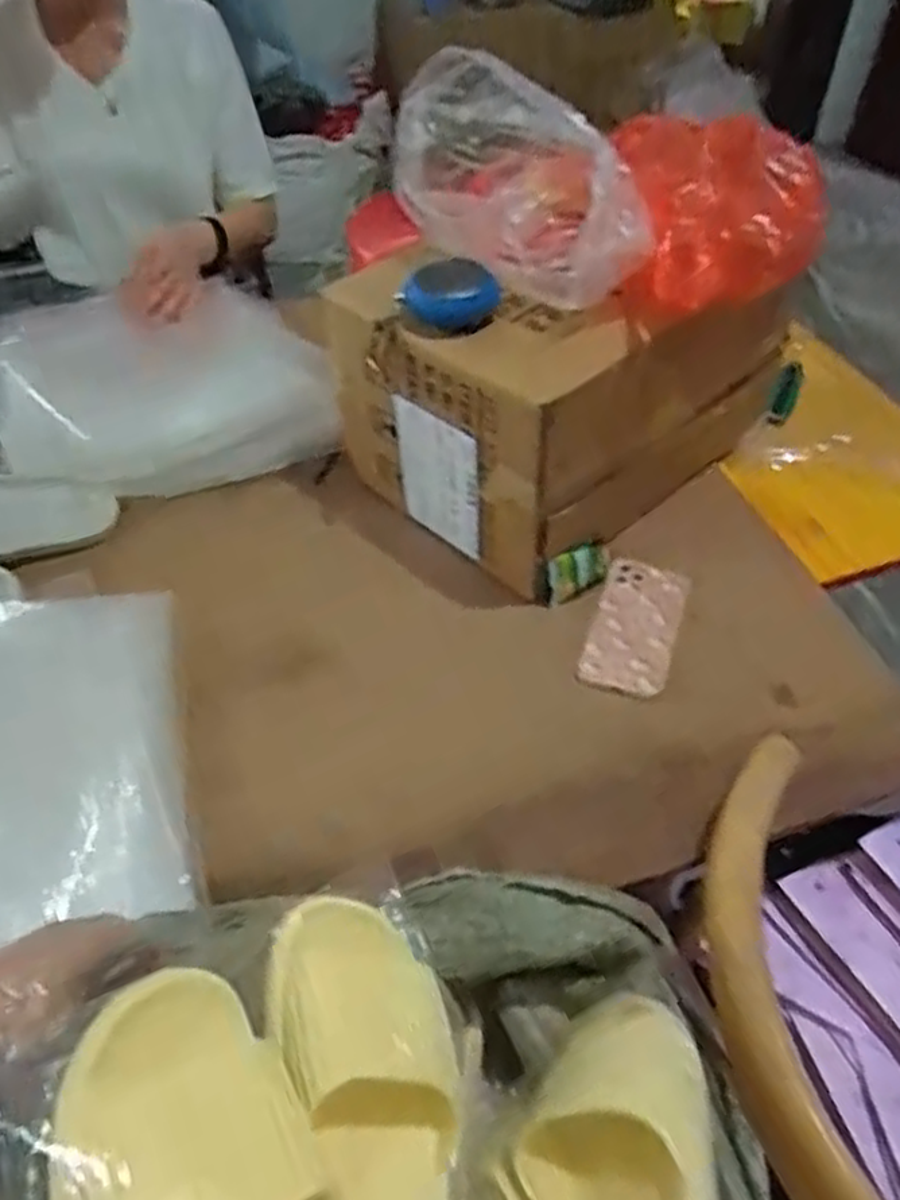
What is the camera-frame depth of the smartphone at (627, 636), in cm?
85.0
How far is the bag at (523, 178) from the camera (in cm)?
76.8
